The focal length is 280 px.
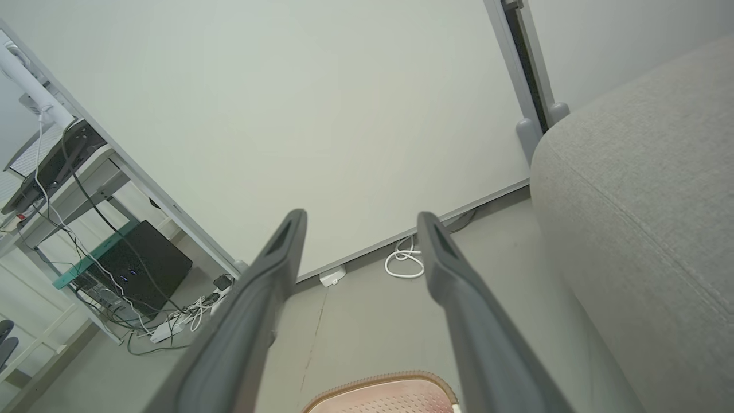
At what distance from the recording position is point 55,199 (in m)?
0.98

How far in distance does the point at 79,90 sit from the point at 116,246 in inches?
53.58

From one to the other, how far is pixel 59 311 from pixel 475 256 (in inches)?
118.27

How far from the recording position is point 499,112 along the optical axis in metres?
0.66

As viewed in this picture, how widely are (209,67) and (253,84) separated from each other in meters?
0.11

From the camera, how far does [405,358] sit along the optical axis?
633mm

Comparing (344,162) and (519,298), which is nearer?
(519,298)

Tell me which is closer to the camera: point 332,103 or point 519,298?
point 519,298

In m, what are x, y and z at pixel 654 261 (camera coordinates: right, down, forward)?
(0.232, 0.045, 0.212)

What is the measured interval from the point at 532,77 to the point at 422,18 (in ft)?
0.93

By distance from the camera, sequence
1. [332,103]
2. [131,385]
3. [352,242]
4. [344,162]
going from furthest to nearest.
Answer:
[131,385] → [352,242] → [344,162] → [332,103]

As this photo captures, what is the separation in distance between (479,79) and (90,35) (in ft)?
2.99

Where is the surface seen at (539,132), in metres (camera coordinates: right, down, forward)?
(0.440, -0.184, 0.693)

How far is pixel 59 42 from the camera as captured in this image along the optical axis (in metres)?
0.63

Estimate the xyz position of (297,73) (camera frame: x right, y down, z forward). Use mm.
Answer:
(-151, -304, 642)

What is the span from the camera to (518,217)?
770 mm

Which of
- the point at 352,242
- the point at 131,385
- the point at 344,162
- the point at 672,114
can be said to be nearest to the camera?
the point at 672,114

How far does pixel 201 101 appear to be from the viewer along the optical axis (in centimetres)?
68.9

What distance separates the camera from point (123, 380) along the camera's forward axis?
4.225ft

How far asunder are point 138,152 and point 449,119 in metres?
0.85

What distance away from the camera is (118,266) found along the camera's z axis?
1.63m

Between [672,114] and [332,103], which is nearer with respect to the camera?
[672,114]

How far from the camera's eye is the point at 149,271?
1.84m
